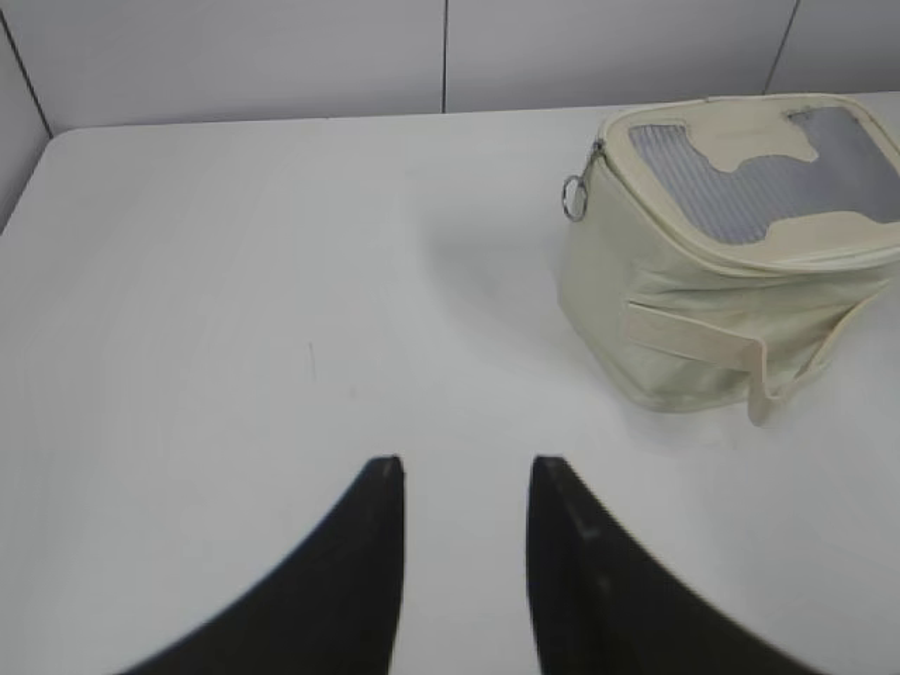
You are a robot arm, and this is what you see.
- Is the bag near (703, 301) less than 16cm away from the gripper tips or not? Return a boolean.
- false
